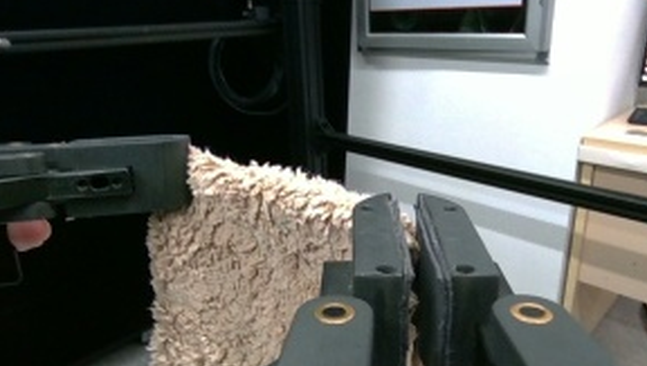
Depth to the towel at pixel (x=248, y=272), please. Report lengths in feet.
I'd estimate 0.6 ft.
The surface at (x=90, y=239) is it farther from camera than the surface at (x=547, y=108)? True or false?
True
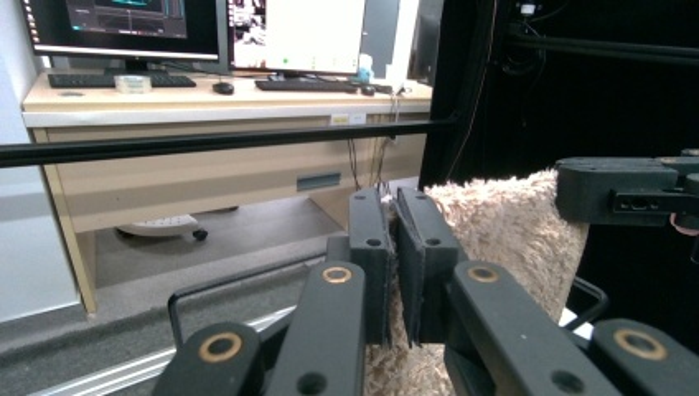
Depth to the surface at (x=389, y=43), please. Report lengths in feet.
I'd estimate 10.8 ft.
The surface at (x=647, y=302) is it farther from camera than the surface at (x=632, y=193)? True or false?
True
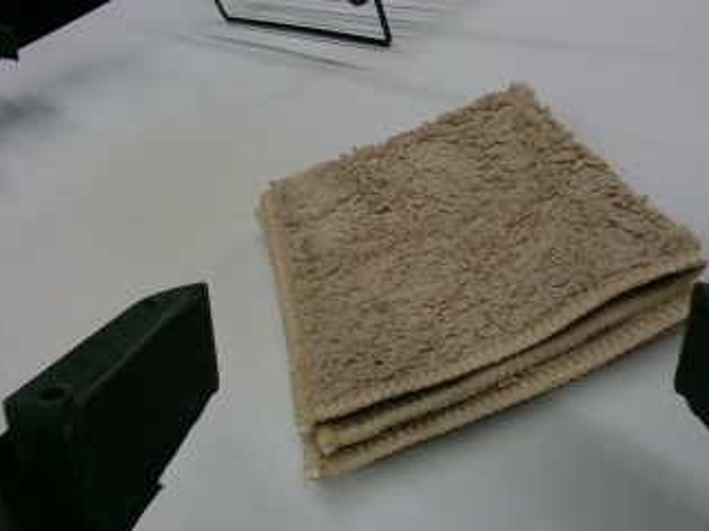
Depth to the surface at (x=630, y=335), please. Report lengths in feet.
I'd estimate 0.4 ft.
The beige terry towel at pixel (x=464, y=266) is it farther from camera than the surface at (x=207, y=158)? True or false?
False
